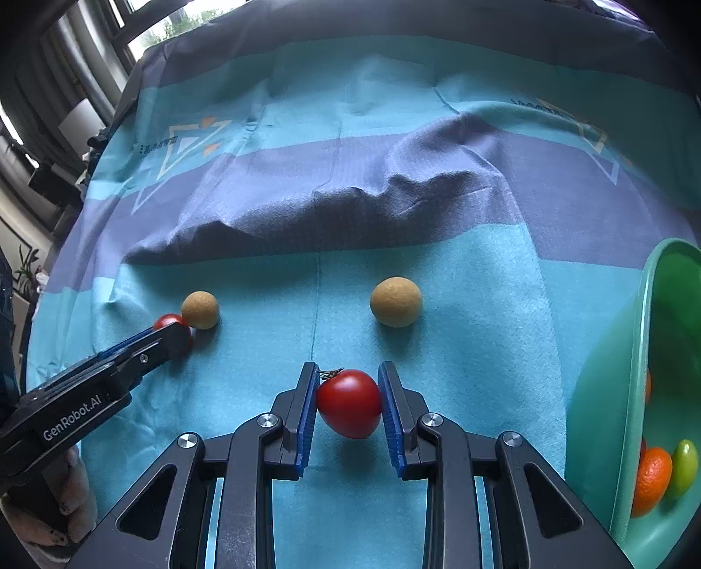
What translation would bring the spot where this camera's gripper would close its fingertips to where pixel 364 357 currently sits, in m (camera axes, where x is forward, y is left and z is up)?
(0.012, -0.007, 0.006)

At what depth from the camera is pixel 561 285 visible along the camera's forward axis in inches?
5.31

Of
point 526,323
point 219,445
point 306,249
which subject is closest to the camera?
point 219,445

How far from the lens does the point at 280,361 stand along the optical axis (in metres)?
0.147

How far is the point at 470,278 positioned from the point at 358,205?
7.5cm

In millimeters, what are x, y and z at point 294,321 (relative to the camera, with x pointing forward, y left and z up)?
(157, 32, -12)

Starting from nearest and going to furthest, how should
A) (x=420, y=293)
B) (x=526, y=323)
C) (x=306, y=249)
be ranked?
(x=526, y=323) → (x=420, y=293) → (x=306, y=249)

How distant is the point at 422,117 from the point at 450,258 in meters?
0.196

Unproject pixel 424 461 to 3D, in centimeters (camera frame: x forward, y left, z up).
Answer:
(6.5, -2.2, -4.6)

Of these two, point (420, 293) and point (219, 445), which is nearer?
point (219, 445)

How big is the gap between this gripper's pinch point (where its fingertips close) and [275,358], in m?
0.048

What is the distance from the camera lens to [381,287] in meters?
0.136

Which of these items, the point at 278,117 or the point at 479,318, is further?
the point at 278,117

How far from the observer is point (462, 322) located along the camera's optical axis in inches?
4.95

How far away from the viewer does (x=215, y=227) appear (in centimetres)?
16.3

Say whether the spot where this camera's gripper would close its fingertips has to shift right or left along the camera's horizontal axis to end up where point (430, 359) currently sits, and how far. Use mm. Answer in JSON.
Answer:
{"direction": "right", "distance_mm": 41}

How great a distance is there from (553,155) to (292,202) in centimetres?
26.0

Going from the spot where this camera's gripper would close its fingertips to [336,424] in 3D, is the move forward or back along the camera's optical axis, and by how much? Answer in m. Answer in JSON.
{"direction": "back", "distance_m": 0.025}

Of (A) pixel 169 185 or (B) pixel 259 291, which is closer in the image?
(B) pixel 259 291

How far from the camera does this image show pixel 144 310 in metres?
0.169

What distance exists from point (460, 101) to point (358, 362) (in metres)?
0.319

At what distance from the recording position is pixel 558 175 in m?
0.174

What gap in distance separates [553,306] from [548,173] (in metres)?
0.139

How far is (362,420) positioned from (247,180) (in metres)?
0.222

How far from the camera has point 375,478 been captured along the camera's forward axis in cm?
11.1

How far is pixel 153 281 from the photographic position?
17.6cm

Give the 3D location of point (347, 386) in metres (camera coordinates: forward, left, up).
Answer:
(0.104, 0.001, -0.034)
